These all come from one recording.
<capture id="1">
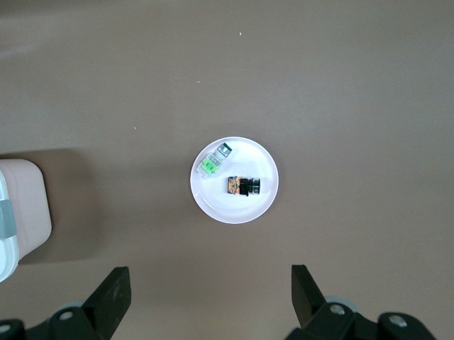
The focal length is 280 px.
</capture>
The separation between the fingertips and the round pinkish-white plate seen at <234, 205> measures 43.6 centimeters.
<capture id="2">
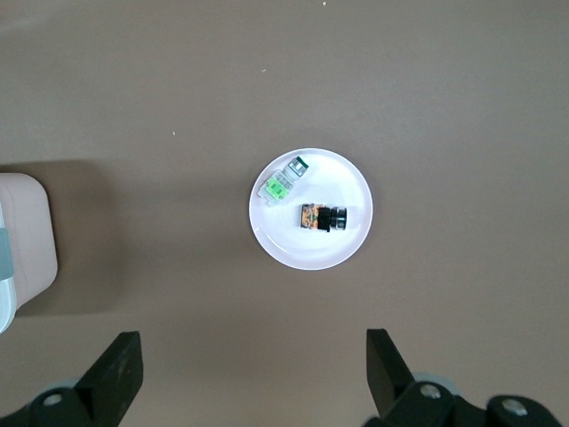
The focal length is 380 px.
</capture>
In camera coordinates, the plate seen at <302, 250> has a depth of 59.8 centimeters.
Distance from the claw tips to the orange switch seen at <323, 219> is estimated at 41.1 centimeters.
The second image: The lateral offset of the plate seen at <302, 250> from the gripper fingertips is 5.2 centimeters to the right.
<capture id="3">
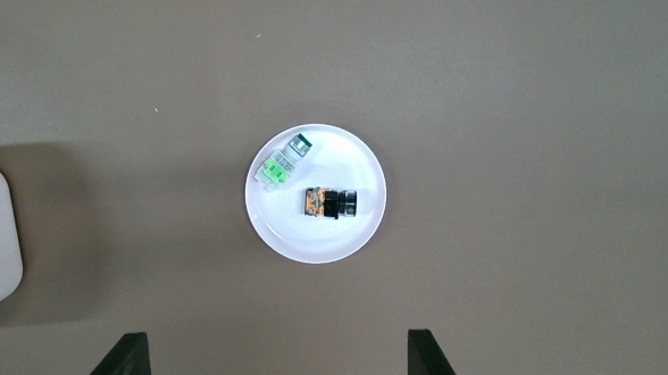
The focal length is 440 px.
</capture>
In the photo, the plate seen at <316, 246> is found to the right of the gripper.
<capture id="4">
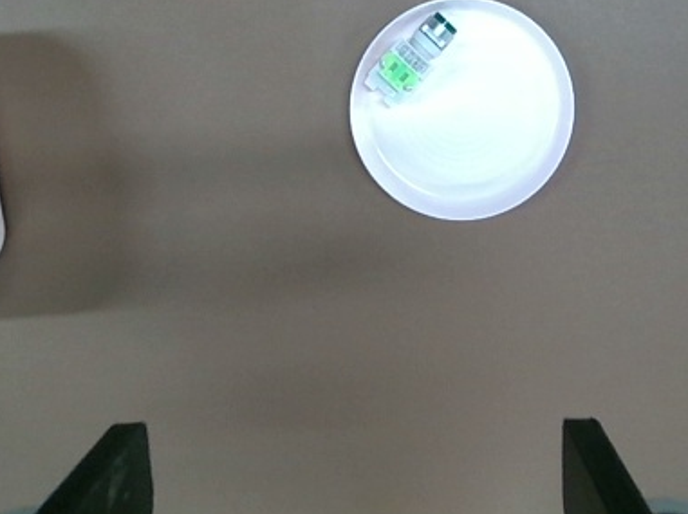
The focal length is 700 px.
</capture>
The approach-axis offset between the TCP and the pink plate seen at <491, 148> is 43.8 centimeters.
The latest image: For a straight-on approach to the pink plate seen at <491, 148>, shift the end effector 9.0 centimeters to the right and 3.5 centimeters up.
